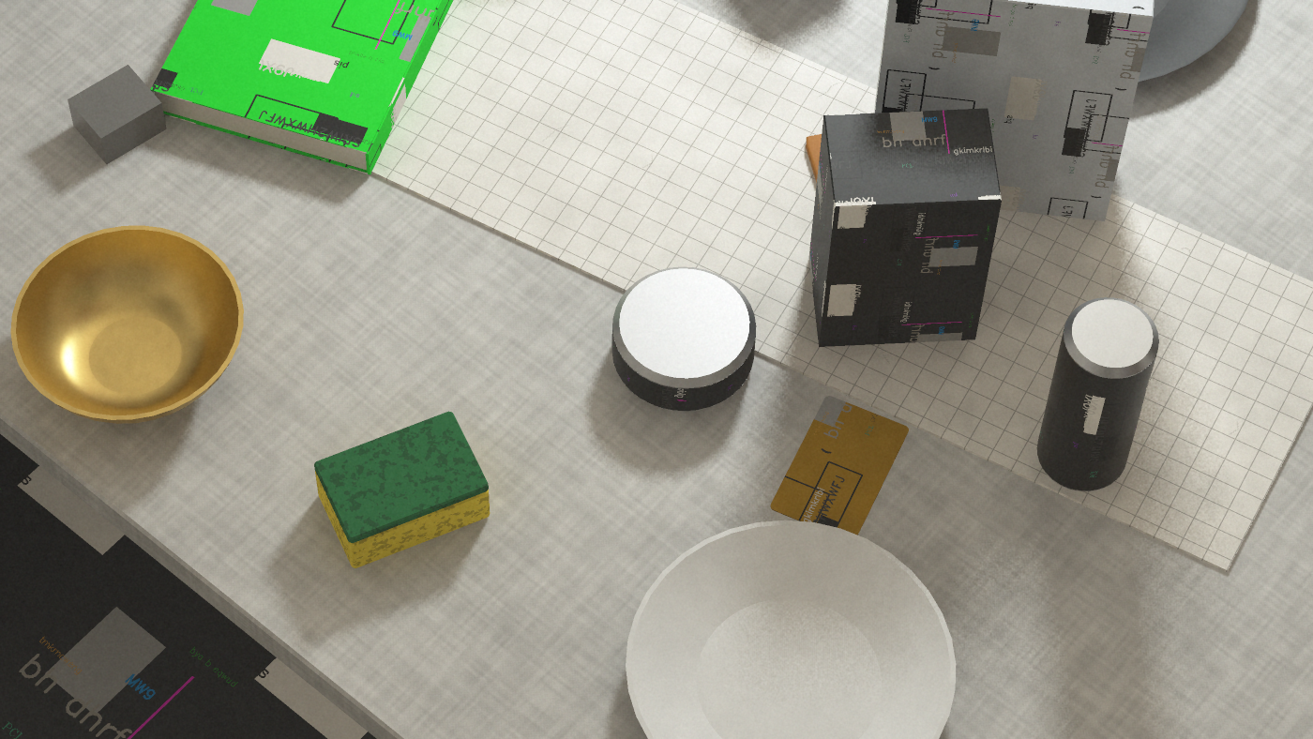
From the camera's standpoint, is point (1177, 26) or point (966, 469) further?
point (1177, 26)

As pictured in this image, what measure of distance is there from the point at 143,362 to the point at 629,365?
0.292m

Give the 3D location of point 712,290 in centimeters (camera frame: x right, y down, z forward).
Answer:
(3.3, -4.7, 192.3)

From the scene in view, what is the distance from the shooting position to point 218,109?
200.2cm

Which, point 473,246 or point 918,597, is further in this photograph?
point 473,246

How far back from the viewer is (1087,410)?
1.817m

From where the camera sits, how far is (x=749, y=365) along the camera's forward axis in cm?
192.0

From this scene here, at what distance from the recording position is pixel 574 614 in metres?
1.849

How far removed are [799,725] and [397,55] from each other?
1.678 ft

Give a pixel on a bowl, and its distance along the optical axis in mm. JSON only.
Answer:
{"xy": [128, 324], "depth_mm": 1943}

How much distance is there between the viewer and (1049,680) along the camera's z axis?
1832mm

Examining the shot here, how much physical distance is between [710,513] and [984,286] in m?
0.209

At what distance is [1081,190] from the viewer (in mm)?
1972

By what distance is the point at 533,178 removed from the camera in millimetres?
2007

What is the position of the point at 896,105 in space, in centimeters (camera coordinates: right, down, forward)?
(14.2, -15.7, 192.4)

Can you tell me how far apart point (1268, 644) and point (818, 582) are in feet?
0.849

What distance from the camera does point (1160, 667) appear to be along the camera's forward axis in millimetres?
1838

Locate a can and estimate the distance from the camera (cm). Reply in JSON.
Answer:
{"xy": [684, 339], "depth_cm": 190.5}
